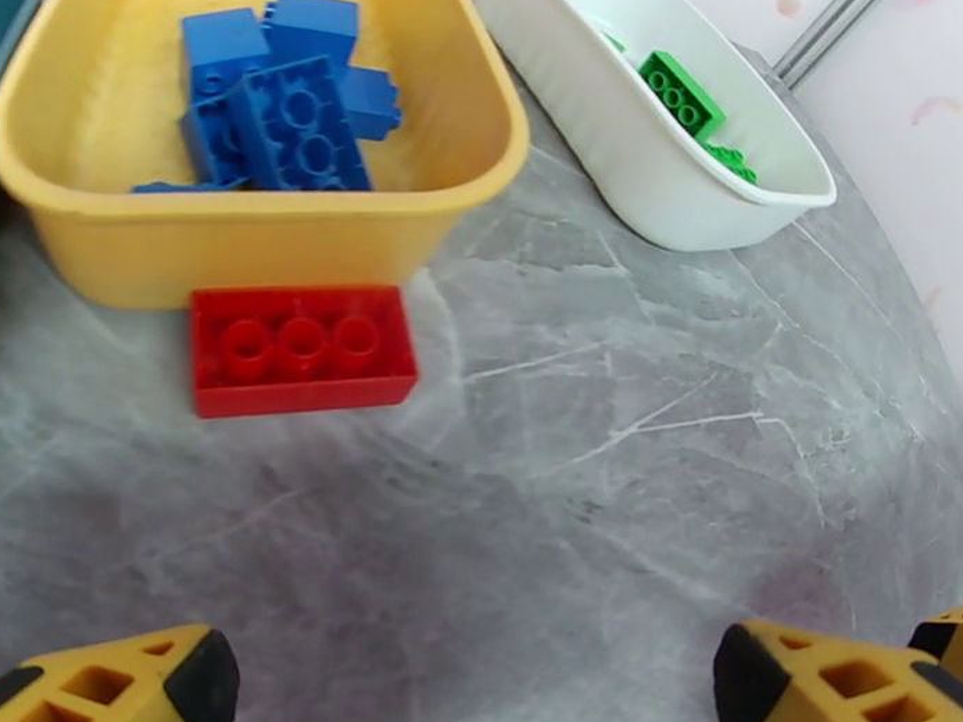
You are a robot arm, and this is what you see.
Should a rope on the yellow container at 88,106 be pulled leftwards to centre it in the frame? no
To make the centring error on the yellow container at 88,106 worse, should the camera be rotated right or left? right
